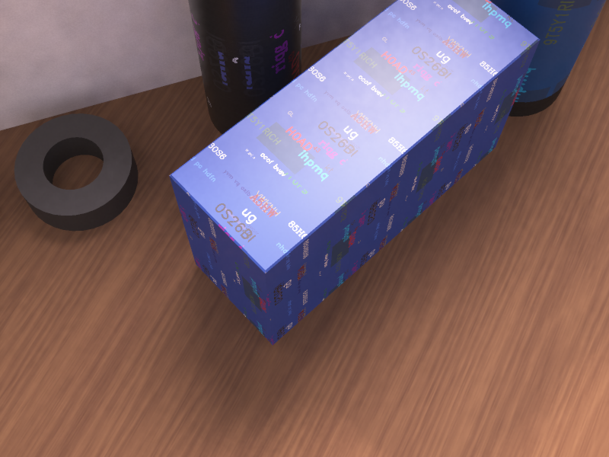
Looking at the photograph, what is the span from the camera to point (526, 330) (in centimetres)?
42.4

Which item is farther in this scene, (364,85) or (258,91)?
(258,91)

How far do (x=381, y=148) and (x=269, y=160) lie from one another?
0.048 metres

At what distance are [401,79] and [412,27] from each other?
29mm

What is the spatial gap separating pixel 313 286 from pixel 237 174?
77 millimetres

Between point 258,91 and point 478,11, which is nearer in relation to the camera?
point 478,11

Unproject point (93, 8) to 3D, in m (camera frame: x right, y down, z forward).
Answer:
(-0.105, -0.109, 0.412)

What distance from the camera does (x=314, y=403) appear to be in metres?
0.408

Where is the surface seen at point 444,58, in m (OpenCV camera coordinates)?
(0.063, -0.077, 0.374)

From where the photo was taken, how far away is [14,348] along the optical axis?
41.9 cm

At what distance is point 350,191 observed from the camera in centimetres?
34.6

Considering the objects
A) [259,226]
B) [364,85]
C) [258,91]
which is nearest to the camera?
[259,226]

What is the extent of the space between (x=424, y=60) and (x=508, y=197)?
11.6 centimetres

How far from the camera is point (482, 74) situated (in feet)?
1.216

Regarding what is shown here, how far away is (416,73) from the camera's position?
1.217 feet

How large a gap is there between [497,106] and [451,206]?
68mm

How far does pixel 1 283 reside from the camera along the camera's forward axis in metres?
0.434

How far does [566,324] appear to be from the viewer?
0.426 meters

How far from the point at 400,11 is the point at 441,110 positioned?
5.6 centimetres

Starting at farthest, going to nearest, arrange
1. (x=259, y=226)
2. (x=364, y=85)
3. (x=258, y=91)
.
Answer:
1. (x=258, y=91)
2. (x=364, y=85)
3. (x=259, y=226)

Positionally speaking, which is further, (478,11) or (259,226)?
(478,11)

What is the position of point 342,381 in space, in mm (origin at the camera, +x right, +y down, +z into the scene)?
(19, 76, 413)

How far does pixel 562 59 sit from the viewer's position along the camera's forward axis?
0.433 meters
